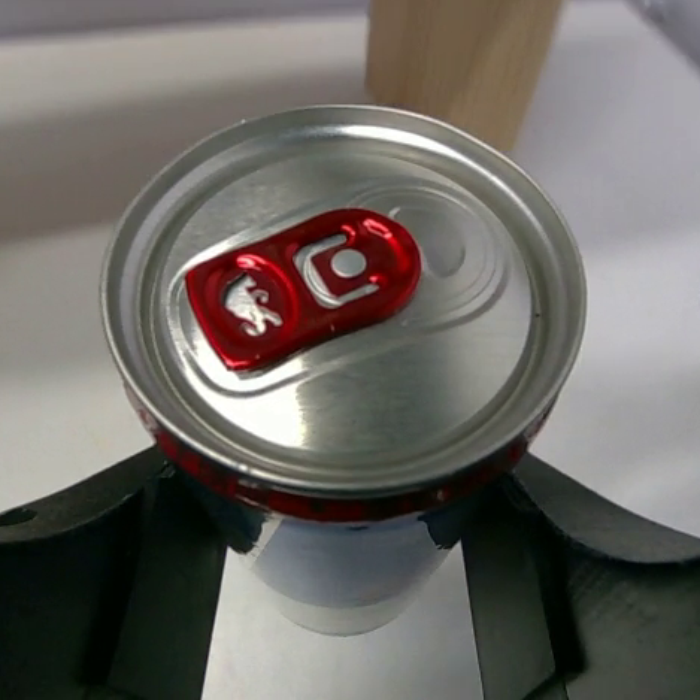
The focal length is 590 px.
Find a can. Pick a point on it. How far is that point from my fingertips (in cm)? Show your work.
Where the fingertips would meet: at (350, 415), depth ≈ 14.9 cm
Can: at (344, 290), depth ≈ 7.9 cm
Forward = object depth - fingertip depth = 7.9 - 14.9 = -7.0 cm
Right of the fingertips ≈ 0.2 cm
Down from the fingertips ≈ -2.5 cm
Straight-line distance = sqrt(forward^2 + right^2 + down^2) = sqrt((-7.0)^2 + 0.2^2 + (-2.5)^2) = 7.4 cm
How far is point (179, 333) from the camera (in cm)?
7.8
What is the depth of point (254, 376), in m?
0.075
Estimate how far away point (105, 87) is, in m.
0.464
